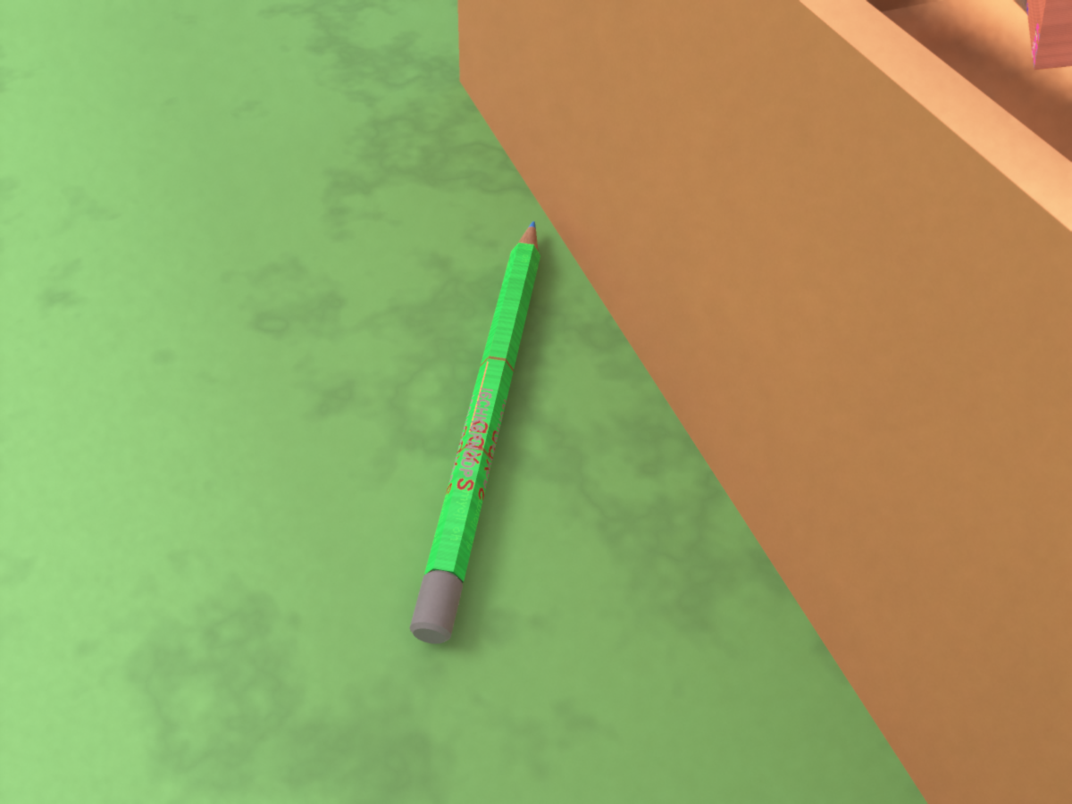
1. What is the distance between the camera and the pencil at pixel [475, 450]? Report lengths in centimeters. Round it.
23
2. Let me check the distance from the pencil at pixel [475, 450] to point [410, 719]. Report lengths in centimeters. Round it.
7
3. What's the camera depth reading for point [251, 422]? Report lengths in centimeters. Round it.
24
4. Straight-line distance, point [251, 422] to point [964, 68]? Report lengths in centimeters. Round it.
32
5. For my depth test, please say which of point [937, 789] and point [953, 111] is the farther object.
point [937, 789]
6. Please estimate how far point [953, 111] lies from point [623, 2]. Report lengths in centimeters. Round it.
10
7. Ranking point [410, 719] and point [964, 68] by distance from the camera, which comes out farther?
point [964, 68]
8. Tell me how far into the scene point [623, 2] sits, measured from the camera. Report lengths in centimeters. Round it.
21
